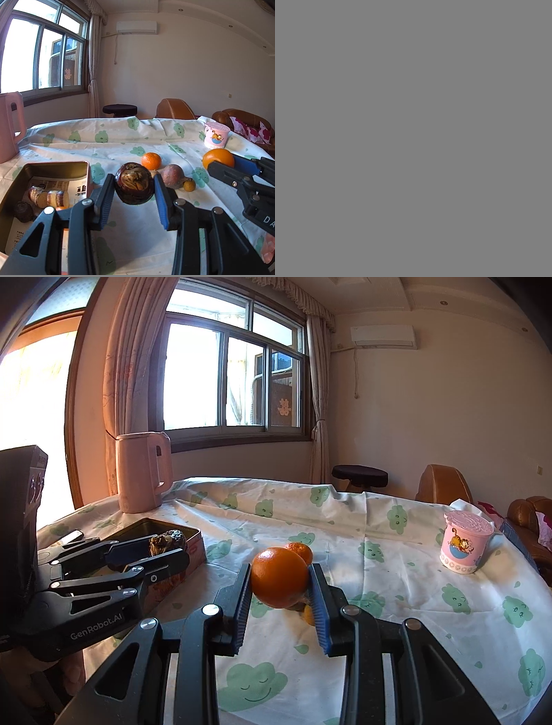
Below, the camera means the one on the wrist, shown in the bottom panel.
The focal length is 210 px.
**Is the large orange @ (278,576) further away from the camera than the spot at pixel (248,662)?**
no

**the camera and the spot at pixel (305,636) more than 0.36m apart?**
no

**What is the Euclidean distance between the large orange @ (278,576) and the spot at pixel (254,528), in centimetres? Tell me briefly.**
Measured in 3D, the distance from the large orange @ (278,576) to the spot at pixel (254,528) is 31.4cm.

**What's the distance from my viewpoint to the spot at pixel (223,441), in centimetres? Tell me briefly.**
From where the picture was taken, the spot at pixel (223,441) is about 148.4cm away.

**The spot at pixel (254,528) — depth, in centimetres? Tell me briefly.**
The distance from the camera to the spot at pixel (254,528) is 41.3cm.

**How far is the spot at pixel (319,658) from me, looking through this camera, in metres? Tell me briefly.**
Measured from the camera, the spot at pixel (319,658) is 0.160m away.

